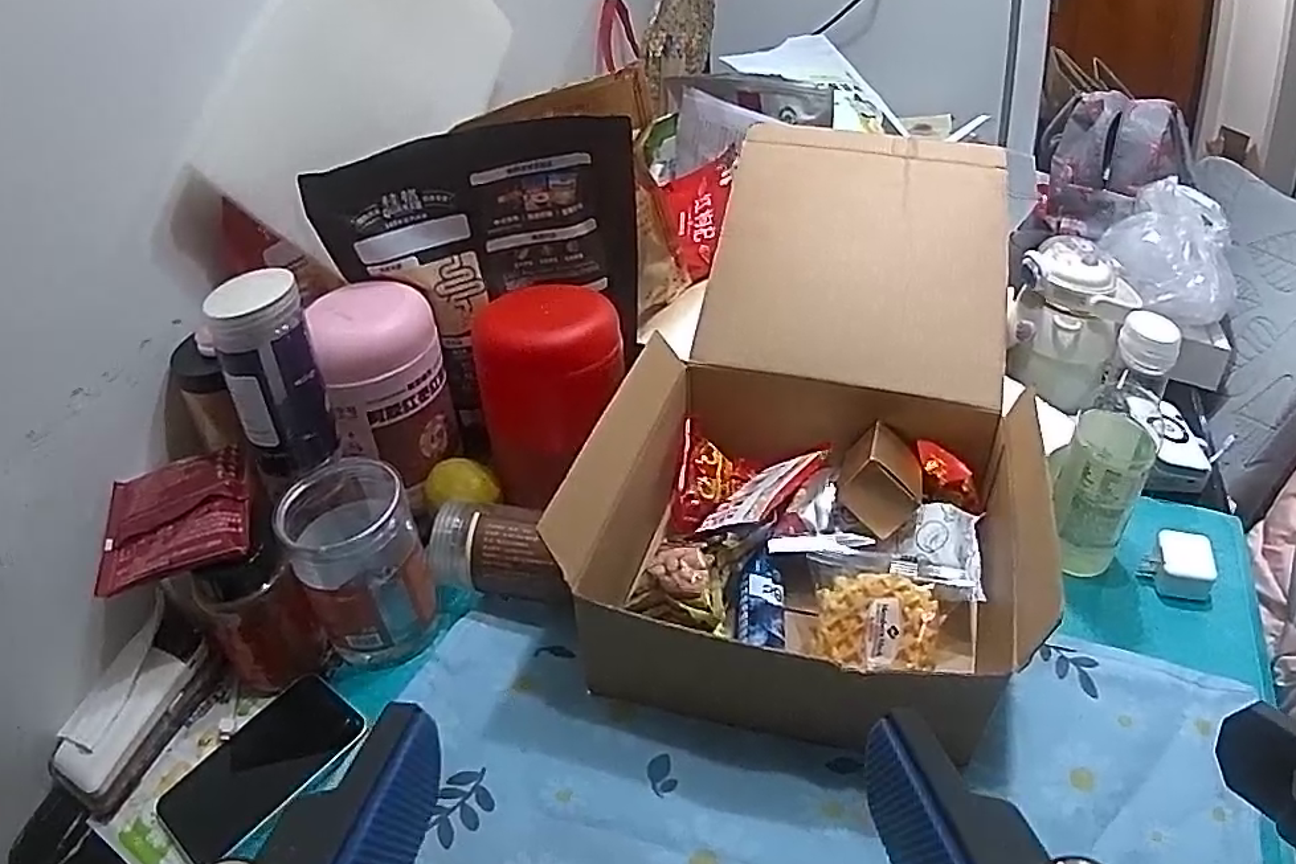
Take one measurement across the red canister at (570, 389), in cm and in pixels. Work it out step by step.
Actual size ≈ 9.6 cm
Edges: (481, 407), (620, 380)
Size in the image = √((620 − 481)² + (407 − 380)²) = 142 px
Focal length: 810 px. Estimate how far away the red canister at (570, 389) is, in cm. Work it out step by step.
Depth = focal length × actual size ÷ size in the image = 810 × 9.6 ÷ 142 = 54.8 cm
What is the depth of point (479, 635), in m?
0.51
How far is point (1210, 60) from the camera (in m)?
2.73
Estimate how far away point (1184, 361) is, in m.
0.71
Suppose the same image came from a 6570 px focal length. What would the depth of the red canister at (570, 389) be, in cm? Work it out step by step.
Depth = focal length × actual size ÷ size in the image = 6570 × 9.6 ÷ 142 = 444.2 cm
